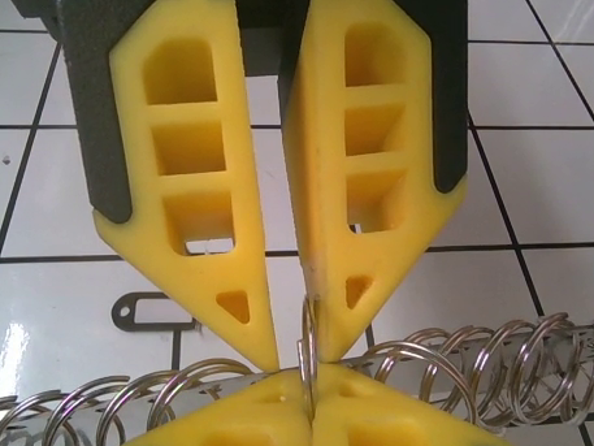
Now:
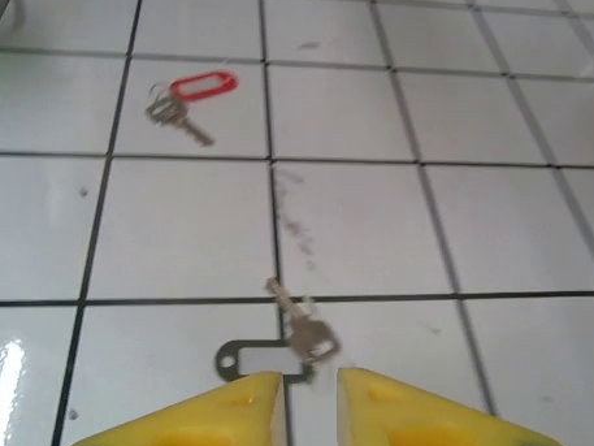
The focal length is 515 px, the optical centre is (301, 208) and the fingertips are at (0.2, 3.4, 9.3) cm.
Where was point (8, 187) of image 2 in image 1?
out of view
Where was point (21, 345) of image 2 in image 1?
out of view
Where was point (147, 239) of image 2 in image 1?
[62, 203]
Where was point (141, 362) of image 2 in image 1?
[44, 313]
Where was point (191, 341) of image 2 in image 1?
[92, 294]
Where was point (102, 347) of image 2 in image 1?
[10, 300]
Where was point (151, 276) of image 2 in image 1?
[62, 236]
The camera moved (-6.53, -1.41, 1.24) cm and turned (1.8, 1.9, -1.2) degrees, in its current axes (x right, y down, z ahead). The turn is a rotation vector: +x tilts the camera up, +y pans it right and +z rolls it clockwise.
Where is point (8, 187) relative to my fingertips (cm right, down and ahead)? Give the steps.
Same point in image 1: out of view, so can't triangulate
Estimated depth ≈ 29.2 cm
Right of the camera ≈ -16.8 cm
Down from the camera ≈ -1.2 cm
Offset = (right, down, depth) - fingertips = (-16.8, -1.2, 29.2) - (0.2, 3.4, 9.3) = (-17.0, -4.6, 19.9) cm
Would closing now pinch that exact spot? no
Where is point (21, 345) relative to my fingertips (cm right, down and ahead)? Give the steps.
Same point in image 1: out of view, so can't triangulate
Estimated depth ≈ 24.0 cm
Right of the camera ≈ -13.2 cm
Down from the camera ≈ 6.4 cm
Offset = (right, down, depth) - fingertips = (-13.2, 6.4, 24.0) - (0.2, 3.4, 9.3) = (-13.4, 3.0, 14.7) cm
Would closing now pinch that exact spot? no
